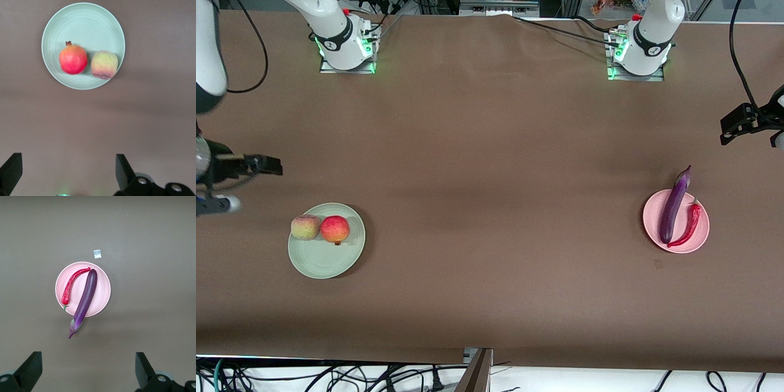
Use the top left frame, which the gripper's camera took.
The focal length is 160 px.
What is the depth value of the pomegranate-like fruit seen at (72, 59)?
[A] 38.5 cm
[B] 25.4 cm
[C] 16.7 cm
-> [A] 38.5 cm
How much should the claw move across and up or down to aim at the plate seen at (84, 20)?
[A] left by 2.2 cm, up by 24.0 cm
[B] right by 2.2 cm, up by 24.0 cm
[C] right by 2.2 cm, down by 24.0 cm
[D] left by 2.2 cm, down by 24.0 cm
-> [B] right by 2.2 cm, up by 24.0 cm
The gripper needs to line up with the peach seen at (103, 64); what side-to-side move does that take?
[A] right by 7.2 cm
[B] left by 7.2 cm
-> [A] right by 7.2 cm
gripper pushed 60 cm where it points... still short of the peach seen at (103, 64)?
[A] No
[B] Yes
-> [A] No
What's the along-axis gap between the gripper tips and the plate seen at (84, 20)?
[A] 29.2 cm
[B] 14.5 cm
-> [A] 29.2 cm
